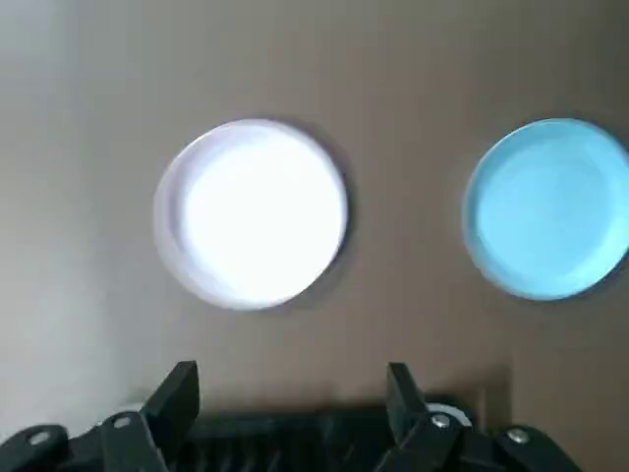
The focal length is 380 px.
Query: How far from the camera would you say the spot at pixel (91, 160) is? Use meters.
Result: 0.394 m
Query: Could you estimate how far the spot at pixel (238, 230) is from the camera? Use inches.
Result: 15.9 in
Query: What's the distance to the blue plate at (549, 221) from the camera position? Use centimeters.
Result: 41.3 cm
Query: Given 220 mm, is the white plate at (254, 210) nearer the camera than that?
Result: no
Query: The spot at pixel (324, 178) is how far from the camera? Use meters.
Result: 0.399 m
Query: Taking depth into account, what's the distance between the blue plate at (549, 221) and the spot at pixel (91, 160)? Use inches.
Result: 19.4 in
